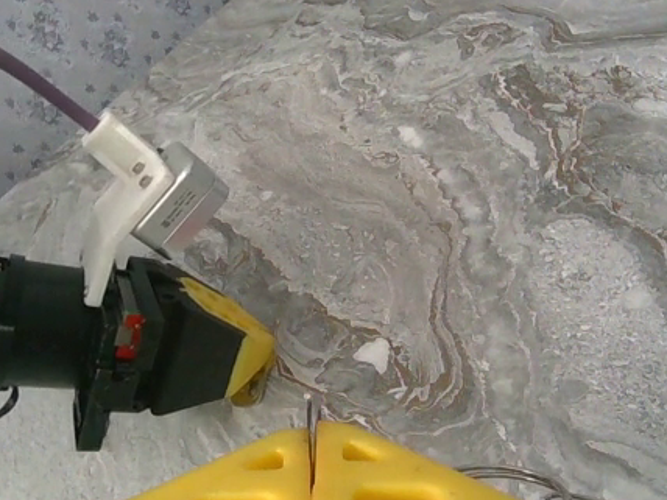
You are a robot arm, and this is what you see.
Less than 26 inches between the lens and the spot at (507, 193)? (yes/no)
Yes

Say which is more distant from the camera: the spot at (367, 75) or the spot at (144, 295).
The spot at (367, 75)

How far away from the viewer does the spot at (589, 411) sit? Give it in inches. A rough figure will do. Don't use digits.
Ten inches

Depth reading at the spot at (198, 248)? Give it in inches. A rough figure will do. Don't use digits.
Seventeen inches

Estimate the distance from the camera to the spot at (125, 221). Give it in inches. A rough figure will do. Don't use digits.
Ten inches

Please tell me the depth of the spot at (264, 288) as seen from the camera. Give it in inches. A rough figure will do. Don't use digits.
Fifteen inches

Quick check: how far is the spot at (144, 295) from the spot at (507, 193)? Give it in inches. A rough figure will do. Don't use digits.
Eight inches

Please give distance of the spot at (367, 75) from the spot at (589, 411). Give it in inches. A rough figure will do. Don't use digits.
Fourteen inches

